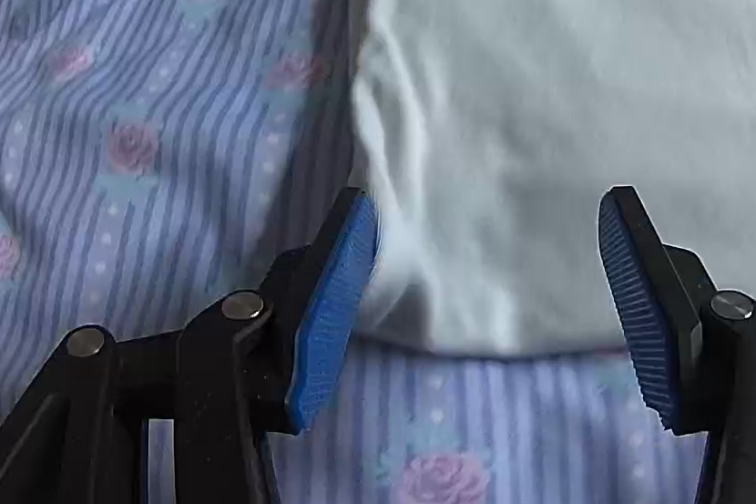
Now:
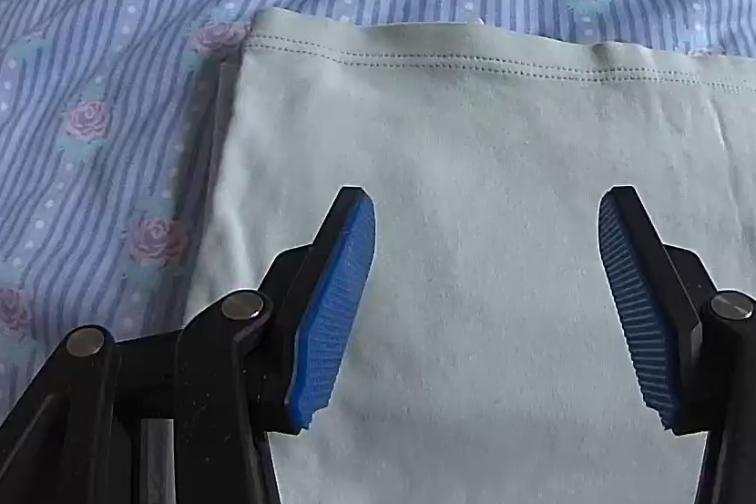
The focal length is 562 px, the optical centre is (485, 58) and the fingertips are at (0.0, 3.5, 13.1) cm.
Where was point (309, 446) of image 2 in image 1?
[471, 229]
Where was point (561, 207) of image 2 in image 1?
[668, 29]
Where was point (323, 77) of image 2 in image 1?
out of view
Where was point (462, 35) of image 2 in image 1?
out of view
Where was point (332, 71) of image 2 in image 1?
out of view
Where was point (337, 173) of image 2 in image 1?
out of view
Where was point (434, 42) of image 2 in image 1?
out of view
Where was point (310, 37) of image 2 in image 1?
out of view
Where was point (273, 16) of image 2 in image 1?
out of view
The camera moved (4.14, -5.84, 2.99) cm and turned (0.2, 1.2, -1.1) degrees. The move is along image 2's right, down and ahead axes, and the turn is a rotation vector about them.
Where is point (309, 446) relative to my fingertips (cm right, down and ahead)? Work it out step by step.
Match in image 1: (471, 229)
Lens distortion: too large to triangulate
Depth ≈ 12.4 cm
Right of the camera ≈ -5.0 cm
Down from the camera ≈ 10.9 cm
Offset = (right, down, depth) - fingertips = (-5.0, 10.9, 12.4) - (0.0, 3.5, 13.1) = (-5.0, 7.4, -0.7) cm
If I closed now, would that point be between the fingertips? no
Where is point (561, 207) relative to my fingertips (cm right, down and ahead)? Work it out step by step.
Match in image 1: (668, 29)
Lens distortion: small
With the camera's turn undone = (668, 29) rotated by (-0.2, -1.2, 1.1) degrees = (656, 35)
Shift in y = 35 - 207 = -172 px
Pixels from centre = 35 - 58 = -23 px
Depth = (focal length * move down - pixels from centre * move ahead) / shift = (562 * (-5.84) - (-23) * 2.99) / (-172) = (-3282.08 - (-68.77)) / (-172) = -3213.31 / (-172) = 18.7 cm
Right of the camera ≈ 2.6 cm
Down from the camera ≈ 5.1 cm
Offset = (right, down, depth) - fingertips = (2.6, 5.1, 18.7) - (0.0, 3.5, 13.1) = (2.6, 1.6, 5.6) cm
If I closed now, would that point be between the fingertips? no
